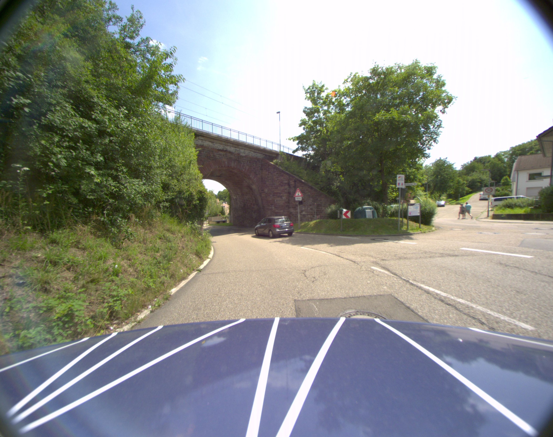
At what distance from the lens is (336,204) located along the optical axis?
1615 centimetres

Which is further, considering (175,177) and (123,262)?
(175,177)

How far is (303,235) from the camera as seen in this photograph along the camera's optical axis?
15117 mm

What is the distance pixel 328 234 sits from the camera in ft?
44.3

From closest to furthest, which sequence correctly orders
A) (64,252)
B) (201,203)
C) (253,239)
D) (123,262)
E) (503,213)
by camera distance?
1. (64,252)
2. (123,262)
3. (201,203)
4. (253,239)
5. (503,213)

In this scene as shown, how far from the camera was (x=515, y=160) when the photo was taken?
39160 millimetres

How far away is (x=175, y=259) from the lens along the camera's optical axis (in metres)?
5.77

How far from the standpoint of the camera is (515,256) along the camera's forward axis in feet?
19.2

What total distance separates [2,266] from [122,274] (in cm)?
147

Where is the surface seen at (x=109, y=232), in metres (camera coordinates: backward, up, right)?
(-4.83, -0.30, -4.19)

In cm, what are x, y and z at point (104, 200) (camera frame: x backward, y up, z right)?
(-465, 47, -415)

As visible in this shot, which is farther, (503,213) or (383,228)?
(503,213)

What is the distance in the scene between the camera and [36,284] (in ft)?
8.87

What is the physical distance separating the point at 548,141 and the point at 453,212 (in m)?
12.3

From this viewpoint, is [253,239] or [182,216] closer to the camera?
[182,216]

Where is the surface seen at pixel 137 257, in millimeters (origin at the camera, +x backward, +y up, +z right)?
(-4646, -884, -3361)

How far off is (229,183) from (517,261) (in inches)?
1049

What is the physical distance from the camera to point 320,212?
2083 centimetres

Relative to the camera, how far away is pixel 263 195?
23187 mm

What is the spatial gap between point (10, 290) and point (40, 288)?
250mm

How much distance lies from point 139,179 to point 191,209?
2796mm

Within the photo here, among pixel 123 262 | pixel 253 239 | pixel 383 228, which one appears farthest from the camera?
pixel 253 239

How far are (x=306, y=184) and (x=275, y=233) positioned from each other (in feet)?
31.5
